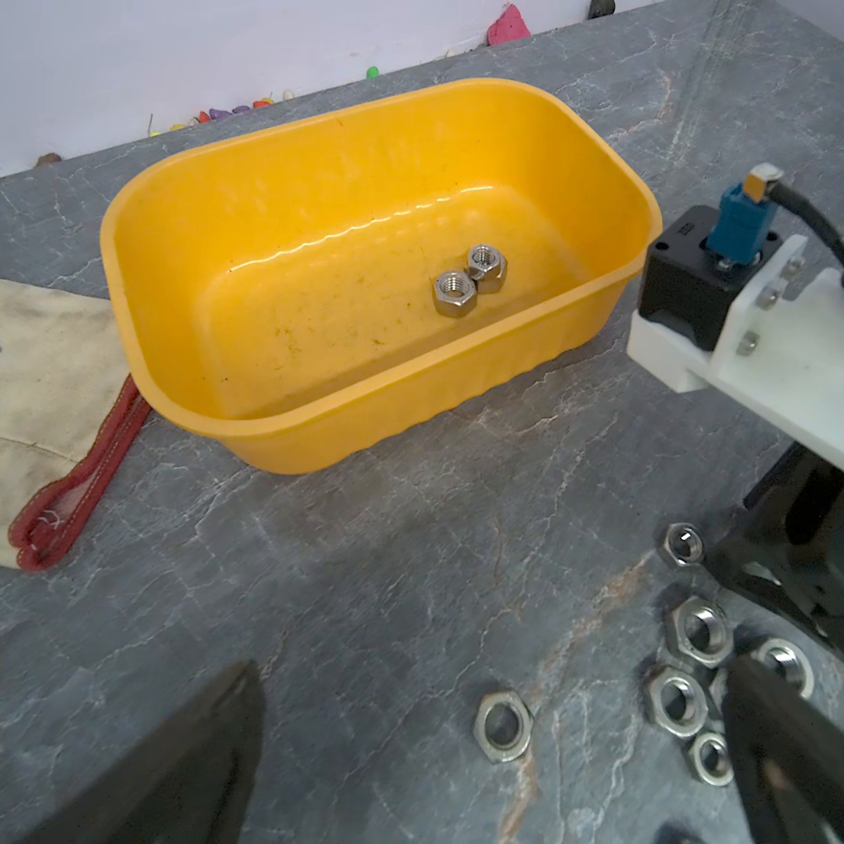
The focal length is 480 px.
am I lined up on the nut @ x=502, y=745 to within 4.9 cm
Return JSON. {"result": false}
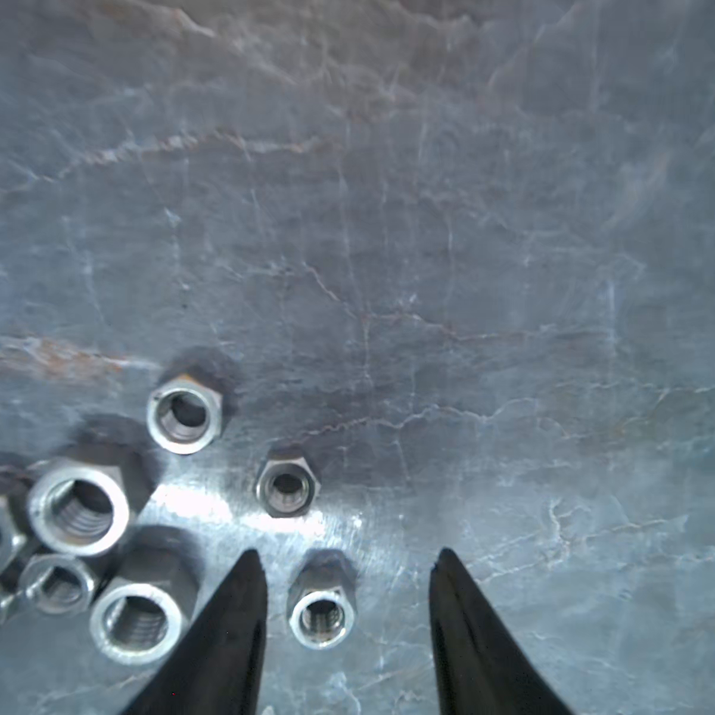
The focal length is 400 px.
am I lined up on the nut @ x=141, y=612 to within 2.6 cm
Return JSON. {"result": false}
